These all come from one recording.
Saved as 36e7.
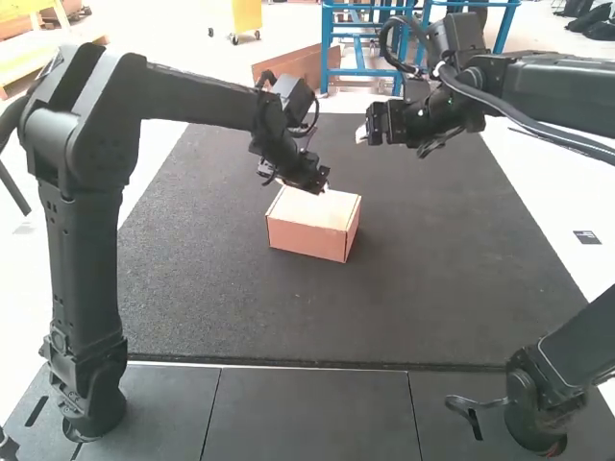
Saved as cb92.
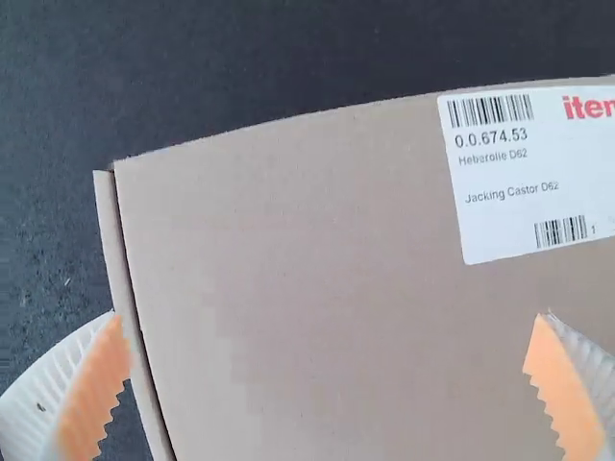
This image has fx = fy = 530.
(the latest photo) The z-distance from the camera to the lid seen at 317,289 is 5.5 inches.
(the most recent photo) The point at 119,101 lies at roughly 9.2 inches from the camera.
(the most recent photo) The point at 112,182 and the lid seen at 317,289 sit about 2.6 inches from each other.
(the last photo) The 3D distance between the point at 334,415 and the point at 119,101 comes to 7.2 inches.
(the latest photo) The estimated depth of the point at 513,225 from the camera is 5.4 inches.
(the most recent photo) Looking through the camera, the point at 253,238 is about 5.5 inches away.
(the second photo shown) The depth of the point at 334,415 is 5.5 inches.
